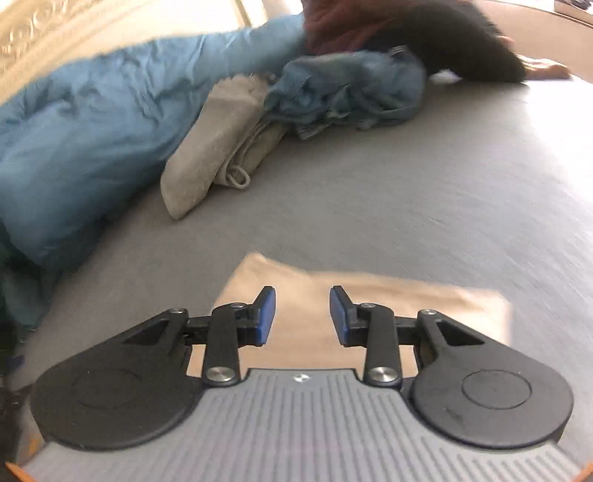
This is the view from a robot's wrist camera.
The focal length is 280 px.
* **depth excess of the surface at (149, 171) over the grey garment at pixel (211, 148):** 104 mm
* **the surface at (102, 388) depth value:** 43 mm
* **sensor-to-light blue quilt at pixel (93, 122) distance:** 418 mm
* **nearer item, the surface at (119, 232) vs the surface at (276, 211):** the surface at (276, 211)
